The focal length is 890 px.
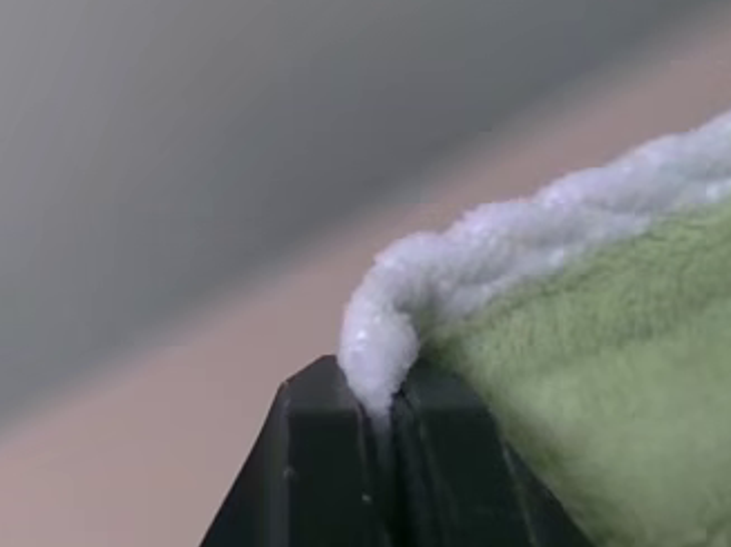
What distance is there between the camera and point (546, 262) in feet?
0.307

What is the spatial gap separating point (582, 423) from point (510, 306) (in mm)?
14

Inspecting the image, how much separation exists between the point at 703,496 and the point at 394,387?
0.116 ft

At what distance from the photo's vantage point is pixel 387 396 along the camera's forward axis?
0.081 m

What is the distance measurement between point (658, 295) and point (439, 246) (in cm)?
2.3

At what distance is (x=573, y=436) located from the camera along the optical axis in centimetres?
9.1

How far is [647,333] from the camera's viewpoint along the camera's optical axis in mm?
92

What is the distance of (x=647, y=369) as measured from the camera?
9.2cm

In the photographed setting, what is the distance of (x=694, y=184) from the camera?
9.6cm

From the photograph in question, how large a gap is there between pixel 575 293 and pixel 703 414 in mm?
18

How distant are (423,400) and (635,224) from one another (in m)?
0.032

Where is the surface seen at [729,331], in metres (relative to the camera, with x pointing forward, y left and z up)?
(0.093, -0.037, -0.006)

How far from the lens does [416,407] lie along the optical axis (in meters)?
0.078

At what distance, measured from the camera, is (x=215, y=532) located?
0.222 feet

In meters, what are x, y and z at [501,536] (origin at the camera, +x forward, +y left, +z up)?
(0.067, -0.010, -0.020)

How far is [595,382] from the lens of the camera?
0.091 meters

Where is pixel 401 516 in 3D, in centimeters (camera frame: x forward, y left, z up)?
(7.4, -0.3, -2.0)
